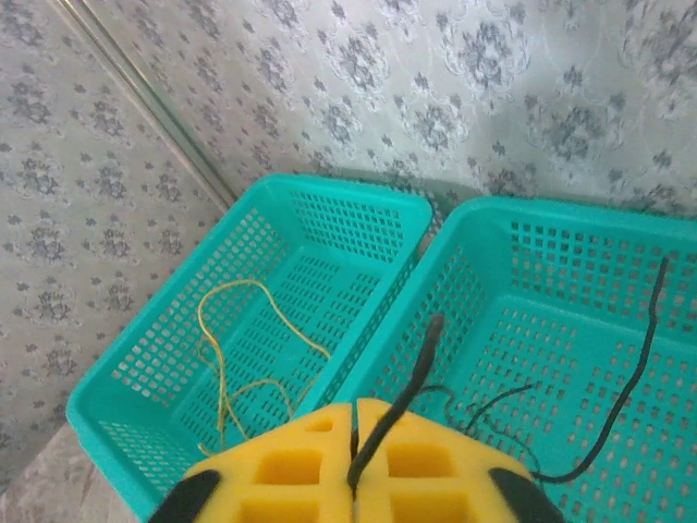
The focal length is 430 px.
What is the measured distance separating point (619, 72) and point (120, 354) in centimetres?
50.4

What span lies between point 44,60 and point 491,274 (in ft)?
1.885

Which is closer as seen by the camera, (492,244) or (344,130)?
(492,244)

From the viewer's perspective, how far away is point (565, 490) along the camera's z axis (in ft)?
1.022

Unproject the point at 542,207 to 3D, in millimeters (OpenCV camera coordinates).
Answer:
(160, -45, 351)

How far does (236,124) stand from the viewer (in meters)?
0.564

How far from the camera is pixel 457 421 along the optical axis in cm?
37.1

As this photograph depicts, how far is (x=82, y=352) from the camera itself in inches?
24.38

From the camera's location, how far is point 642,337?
0.355 meters

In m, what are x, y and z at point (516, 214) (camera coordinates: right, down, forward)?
(0.141, -0.041, 0.360)

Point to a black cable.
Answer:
[424, 355]

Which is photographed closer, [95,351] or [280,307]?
[280,307]

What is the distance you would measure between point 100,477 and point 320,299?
0.325 meters

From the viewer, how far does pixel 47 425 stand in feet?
1.983

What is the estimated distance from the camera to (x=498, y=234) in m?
0.379

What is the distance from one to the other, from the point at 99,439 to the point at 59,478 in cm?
20.5

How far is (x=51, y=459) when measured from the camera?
1.740 ft

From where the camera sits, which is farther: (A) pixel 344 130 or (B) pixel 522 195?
(A) pixel 344 130
